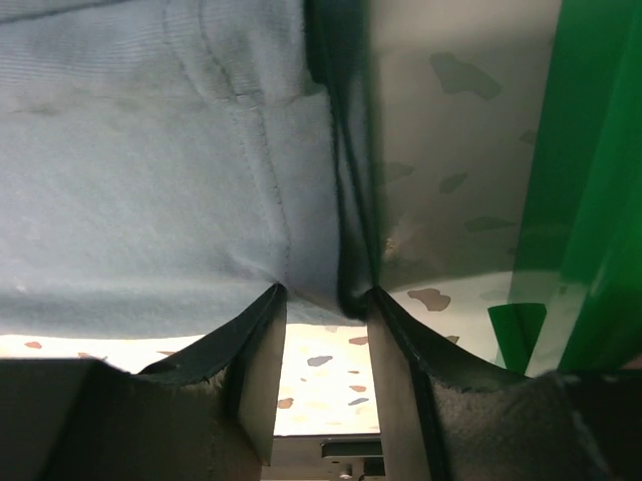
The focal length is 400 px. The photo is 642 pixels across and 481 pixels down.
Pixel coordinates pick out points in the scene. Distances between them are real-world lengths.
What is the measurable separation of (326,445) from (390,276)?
8.18 inches

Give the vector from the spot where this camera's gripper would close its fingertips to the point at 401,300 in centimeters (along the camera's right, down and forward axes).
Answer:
(3.0, 0.3, 0.6)

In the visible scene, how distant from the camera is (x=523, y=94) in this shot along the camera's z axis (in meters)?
0.091

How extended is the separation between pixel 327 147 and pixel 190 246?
0.061 metres

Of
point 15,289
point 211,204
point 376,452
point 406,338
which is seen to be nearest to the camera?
point 406,338

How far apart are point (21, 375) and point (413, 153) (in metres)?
0.093

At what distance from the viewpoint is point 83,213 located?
4.75 inches

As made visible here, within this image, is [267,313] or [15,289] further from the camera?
[15,289]

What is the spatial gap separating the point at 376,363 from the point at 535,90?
8.2cm

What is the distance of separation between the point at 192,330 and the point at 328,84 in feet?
0.411

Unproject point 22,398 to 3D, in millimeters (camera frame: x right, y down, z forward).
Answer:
(-25, 12, 32)

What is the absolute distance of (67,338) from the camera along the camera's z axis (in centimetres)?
17.9

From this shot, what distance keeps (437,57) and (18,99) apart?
0.089 metres

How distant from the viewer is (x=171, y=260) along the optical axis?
135 millimetres

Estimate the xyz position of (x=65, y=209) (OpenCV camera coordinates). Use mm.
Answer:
(-81, -11, 119)

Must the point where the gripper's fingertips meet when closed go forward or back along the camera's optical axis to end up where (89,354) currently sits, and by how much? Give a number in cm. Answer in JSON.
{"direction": "forward", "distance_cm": 5.2}

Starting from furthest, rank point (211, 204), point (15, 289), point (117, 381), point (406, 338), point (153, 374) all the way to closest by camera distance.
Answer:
point (15, 289)
point (211, 204)
point (406, 338)
point (153, 374)
point (117, 381)

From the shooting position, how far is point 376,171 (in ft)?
0.358

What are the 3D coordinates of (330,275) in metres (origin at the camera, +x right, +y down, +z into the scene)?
(0.000, 0.009, 0.133)

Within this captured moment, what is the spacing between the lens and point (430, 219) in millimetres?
122

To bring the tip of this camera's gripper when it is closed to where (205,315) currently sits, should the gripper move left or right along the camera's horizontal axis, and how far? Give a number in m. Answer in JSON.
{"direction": "left", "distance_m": 0.050}

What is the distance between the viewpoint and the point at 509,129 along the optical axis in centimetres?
9.8

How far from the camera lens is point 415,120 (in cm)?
9.7

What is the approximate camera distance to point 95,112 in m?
0.094

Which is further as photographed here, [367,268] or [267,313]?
[367,268]

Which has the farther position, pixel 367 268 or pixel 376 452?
pixel 376 452

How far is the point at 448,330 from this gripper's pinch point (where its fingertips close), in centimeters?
6.1
